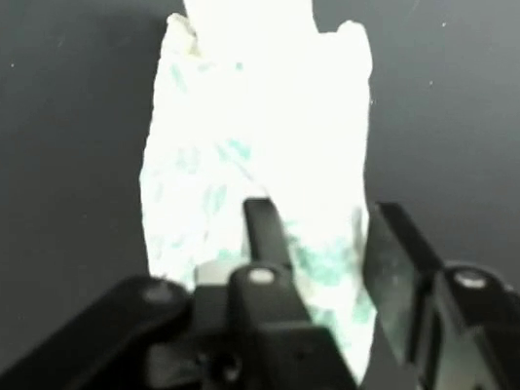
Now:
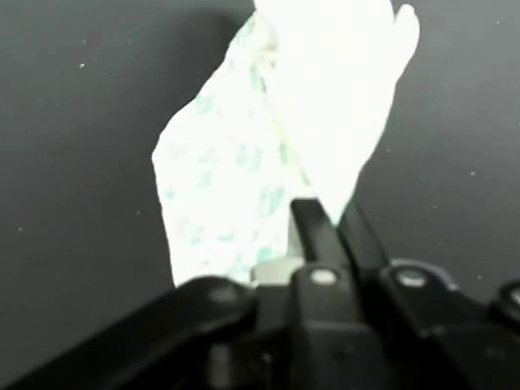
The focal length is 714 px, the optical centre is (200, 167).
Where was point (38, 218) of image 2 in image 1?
out of view
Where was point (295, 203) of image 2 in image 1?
moved
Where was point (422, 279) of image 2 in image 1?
on the gripper
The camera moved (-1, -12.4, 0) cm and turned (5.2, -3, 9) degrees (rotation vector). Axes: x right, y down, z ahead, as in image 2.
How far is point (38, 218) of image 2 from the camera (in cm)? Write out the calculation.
Same point in image 1: out of view, so can't triangulate
Depth ≈ 38.9 cm
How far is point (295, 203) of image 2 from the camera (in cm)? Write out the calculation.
Same point in image 1: it moved, so can't triangulate
Depth ≈ 16.4 cm
